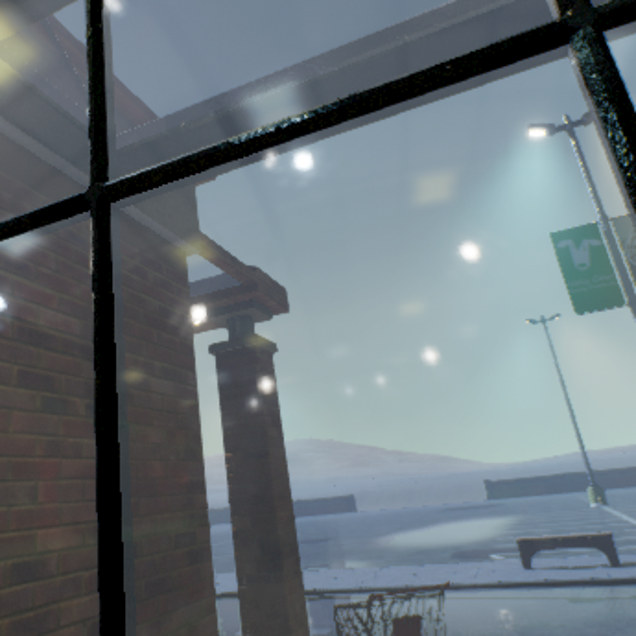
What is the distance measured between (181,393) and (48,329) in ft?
4.83

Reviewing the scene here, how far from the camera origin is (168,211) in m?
4.58

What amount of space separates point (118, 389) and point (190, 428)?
322 cm

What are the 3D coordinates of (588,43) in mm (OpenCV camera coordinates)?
(474, -499, 1127)

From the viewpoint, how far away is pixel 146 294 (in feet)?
13.7

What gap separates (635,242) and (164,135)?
45.5 feet

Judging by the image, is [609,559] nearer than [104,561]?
No

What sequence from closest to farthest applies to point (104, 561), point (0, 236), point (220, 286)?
point (104, 561)
point (0, 236)
point (220, 286)

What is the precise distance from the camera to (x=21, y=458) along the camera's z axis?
2.71 m

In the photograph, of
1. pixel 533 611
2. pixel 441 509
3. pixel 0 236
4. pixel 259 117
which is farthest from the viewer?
pixel 441 509

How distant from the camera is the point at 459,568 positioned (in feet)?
47.9

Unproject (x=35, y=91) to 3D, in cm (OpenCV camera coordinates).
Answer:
(-135, -108, 256)

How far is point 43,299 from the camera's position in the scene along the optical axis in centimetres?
307

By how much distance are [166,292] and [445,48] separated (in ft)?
8.67

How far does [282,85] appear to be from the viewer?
2.93m

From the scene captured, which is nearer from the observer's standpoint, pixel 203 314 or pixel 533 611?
pixel 203 314

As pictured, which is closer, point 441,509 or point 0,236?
point 0,236

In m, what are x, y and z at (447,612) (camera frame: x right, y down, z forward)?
(1.98, 4.81, 10.61)

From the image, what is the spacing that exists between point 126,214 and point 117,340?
3.05 metres

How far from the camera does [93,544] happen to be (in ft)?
10.2

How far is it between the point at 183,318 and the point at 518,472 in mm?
77373

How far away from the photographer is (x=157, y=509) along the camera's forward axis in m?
3.77

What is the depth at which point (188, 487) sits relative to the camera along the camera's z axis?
4207mm
